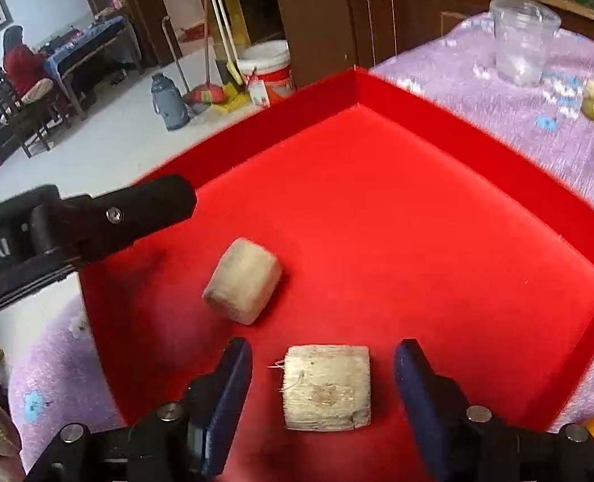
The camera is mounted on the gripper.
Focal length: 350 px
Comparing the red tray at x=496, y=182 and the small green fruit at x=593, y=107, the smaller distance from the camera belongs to the red tray.
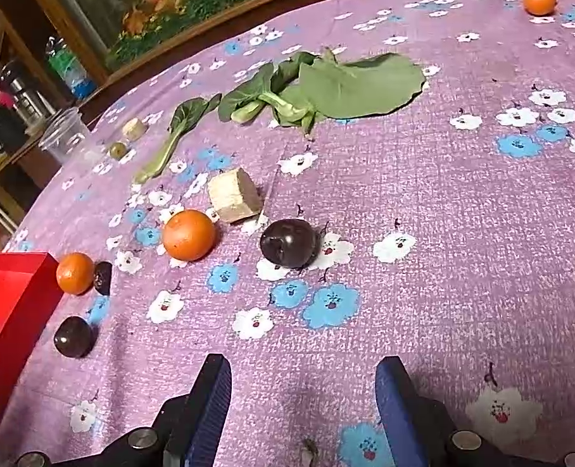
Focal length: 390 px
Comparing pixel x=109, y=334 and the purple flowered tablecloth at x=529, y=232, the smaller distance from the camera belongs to the purple flowered tablecloth at x=529, y=232.
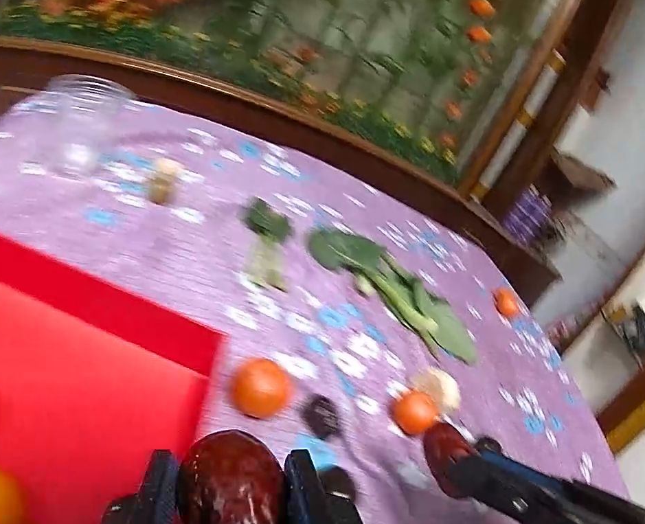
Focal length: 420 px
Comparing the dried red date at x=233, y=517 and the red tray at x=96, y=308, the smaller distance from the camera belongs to the dried red date.
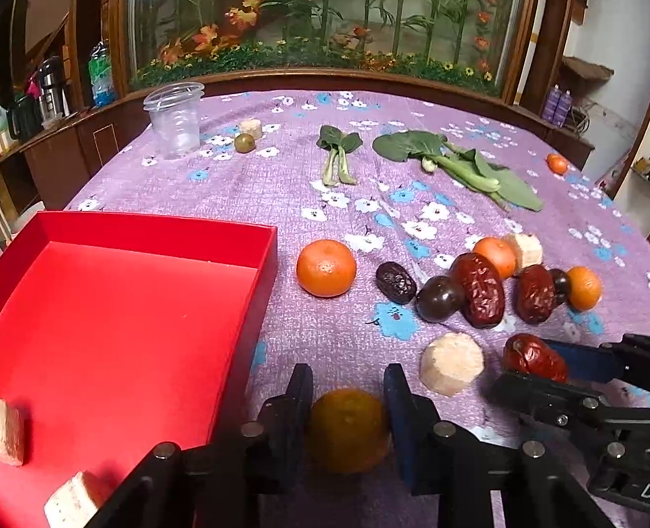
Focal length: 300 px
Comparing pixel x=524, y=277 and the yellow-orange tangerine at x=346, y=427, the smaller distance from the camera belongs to the yellow-orange tangerine at x=346, y=427.
